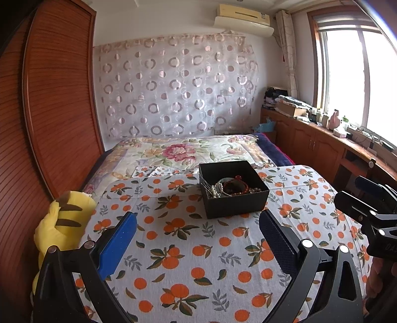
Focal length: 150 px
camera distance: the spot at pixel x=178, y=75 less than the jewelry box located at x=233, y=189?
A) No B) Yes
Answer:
A
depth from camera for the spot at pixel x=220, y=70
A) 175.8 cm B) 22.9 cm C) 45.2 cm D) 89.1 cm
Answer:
A
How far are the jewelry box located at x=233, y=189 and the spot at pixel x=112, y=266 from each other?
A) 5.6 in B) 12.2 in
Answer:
B
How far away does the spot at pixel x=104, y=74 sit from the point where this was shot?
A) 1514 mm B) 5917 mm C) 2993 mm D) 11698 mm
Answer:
A
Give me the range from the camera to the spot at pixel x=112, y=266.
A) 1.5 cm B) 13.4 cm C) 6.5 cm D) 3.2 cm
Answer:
C
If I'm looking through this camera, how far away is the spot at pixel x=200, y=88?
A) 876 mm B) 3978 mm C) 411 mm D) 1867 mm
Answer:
D
